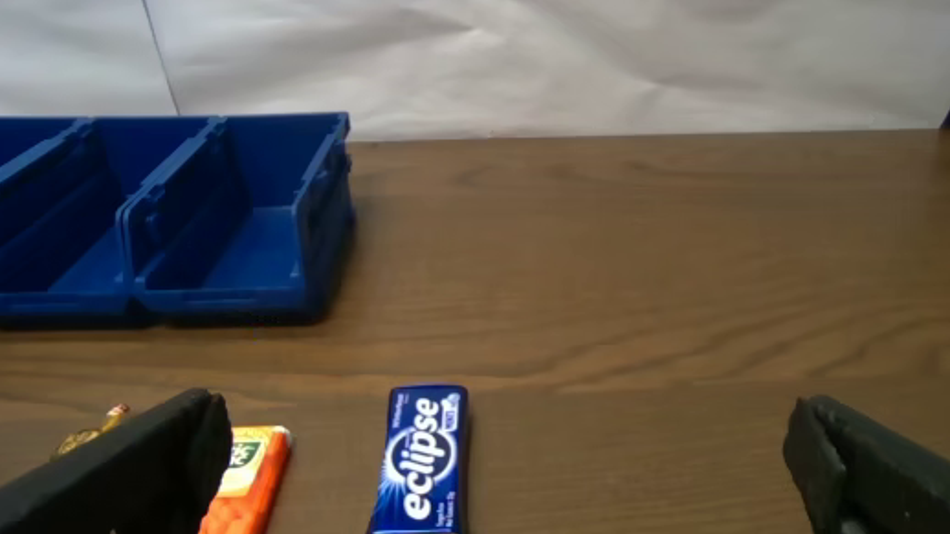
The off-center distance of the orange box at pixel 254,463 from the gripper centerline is twelve centimetres to the left.
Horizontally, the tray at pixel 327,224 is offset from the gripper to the left.
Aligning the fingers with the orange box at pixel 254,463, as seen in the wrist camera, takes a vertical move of fifteen centimetres down.
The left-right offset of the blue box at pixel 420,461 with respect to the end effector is four centimetres to the left.
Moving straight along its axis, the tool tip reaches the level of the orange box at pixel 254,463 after eleven centimetres.
